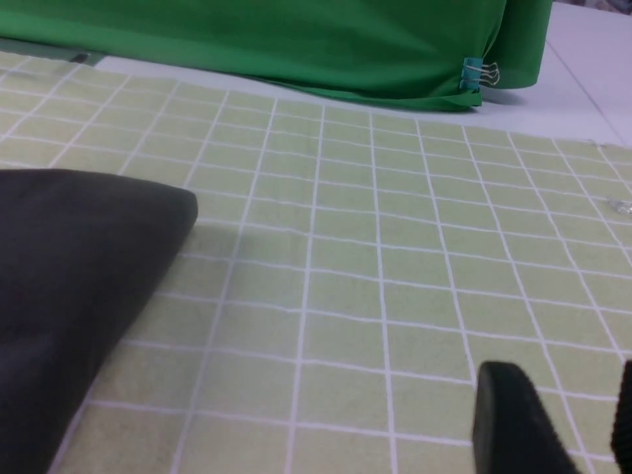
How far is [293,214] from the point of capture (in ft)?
1.425

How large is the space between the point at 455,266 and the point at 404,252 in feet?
0.119

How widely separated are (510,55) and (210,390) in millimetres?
526

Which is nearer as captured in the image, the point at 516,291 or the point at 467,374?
the point at 467,374

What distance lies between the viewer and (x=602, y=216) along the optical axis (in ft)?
1.612

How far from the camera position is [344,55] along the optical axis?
63.3cm

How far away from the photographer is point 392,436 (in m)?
0.283

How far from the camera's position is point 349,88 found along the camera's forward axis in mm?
639

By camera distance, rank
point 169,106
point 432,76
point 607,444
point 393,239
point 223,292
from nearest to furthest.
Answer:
point 607,444 < point 223,292 < point 393,239 < point 169,106 < point 432,76

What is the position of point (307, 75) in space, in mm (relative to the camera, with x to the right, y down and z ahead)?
(-8, -171, 638)

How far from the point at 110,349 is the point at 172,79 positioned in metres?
0.385

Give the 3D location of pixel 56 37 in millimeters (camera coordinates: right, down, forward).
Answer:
(-266, -206, 642)

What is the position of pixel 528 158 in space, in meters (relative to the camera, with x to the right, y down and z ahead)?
(0.205, -0.075, 0.566)

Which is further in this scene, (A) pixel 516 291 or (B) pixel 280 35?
(B) pixel 280 35

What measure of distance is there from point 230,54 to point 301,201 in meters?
0.265

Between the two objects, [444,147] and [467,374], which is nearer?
[467,374]

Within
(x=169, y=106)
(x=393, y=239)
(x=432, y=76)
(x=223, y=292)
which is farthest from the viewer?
(x=432, y=76)

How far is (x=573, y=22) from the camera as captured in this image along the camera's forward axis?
1.080 metres

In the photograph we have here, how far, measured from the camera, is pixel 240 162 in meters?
0.488

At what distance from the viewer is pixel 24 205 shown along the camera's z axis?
1.083 feet

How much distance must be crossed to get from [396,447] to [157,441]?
4.27 inches

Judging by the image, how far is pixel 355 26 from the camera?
61.7 cm

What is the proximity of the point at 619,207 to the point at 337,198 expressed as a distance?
25.2 centimetres
